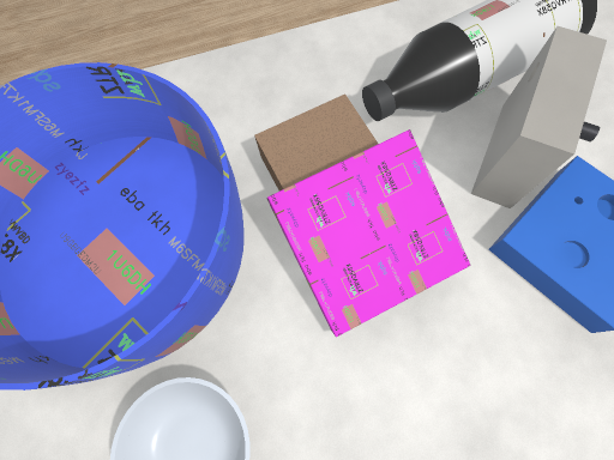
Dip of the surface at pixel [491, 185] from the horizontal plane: 90°
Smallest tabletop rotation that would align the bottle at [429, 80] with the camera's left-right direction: 29°
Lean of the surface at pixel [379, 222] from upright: 67°
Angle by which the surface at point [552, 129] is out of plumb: 90°
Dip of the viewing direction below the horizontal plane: 71°
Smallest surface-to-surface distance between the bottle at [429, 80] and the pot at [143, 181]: 12.6 centimeters
